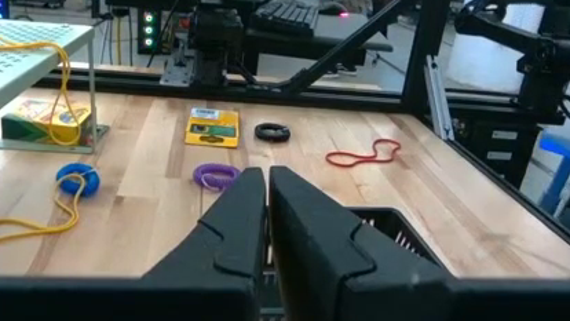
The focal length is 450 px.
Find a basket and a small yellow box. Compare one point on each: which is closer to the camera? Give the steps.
Basket: pixel (273, 320), depth ≈ 26.6 cm
Small yellow box: pixel (212, 127), depth ≈ 64.0 cm
Depths: 26.6 < 64.0
Closer: basket
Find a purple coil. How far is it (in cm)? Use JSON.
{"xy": [215, 175], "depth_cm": 50.9}
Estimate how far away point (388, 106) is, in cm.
80.4
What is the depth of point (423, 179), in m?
0.557
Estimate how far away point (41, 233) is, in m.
0.389
